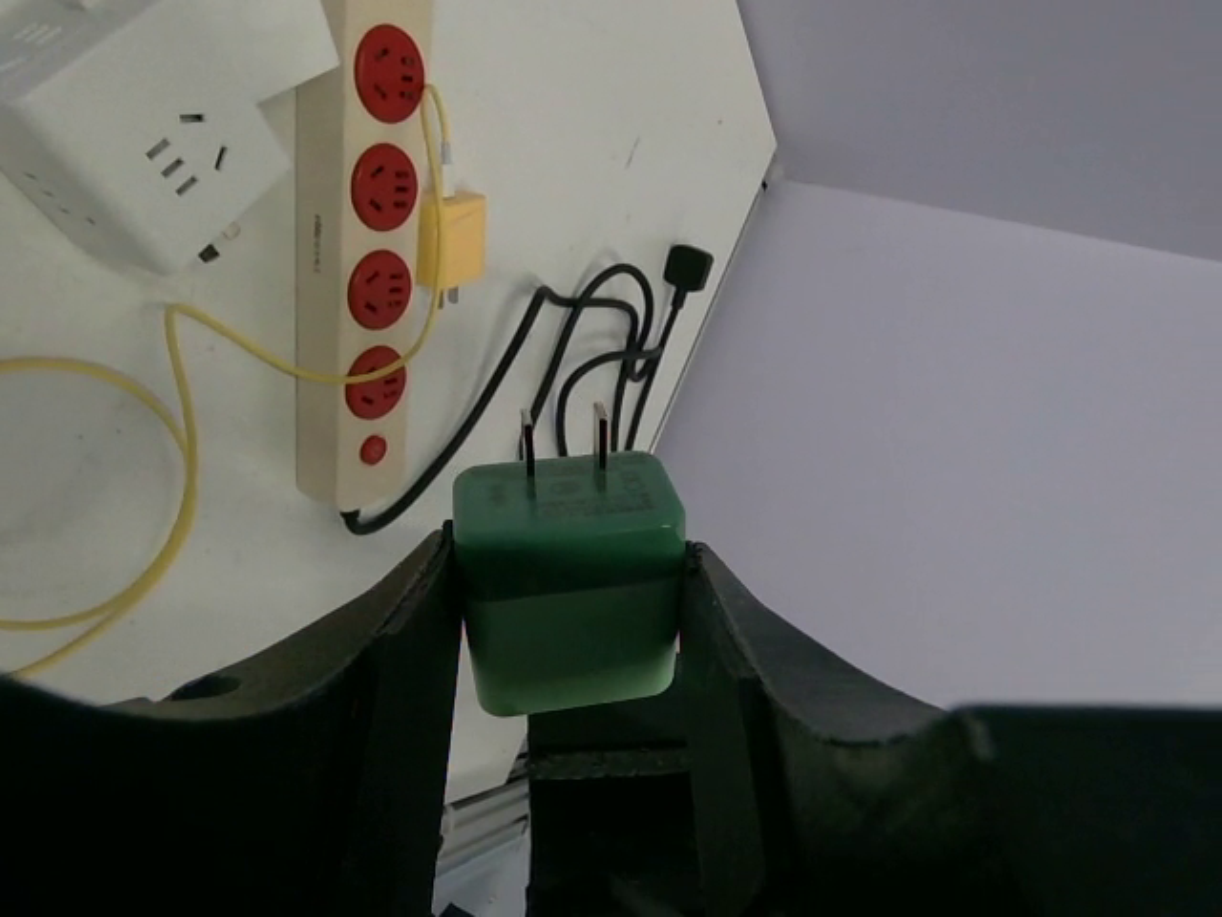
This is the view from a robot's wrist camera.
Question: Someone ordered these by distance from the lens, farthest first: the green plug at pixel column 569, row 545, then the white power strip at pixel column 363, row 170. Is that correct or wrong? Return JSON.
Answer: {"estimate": "wrong"}

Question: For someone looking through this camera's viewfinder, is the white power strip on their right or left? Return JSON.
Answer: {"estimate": "left"}

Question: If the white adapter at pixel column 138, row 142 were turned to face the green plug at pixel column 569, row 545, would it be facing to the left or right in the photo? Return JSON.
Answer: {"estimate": "right"}

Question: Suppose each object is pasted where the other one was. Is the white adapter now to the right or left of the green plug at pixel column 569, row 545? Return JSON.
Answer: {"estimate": "right"}

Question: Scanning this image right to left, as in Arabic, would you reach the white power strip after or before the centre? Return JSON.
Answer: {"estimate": "after"}

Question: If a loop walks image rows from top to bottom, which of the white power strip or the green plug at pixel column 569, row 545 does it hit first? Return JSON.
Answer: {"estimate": "the white power strip"}

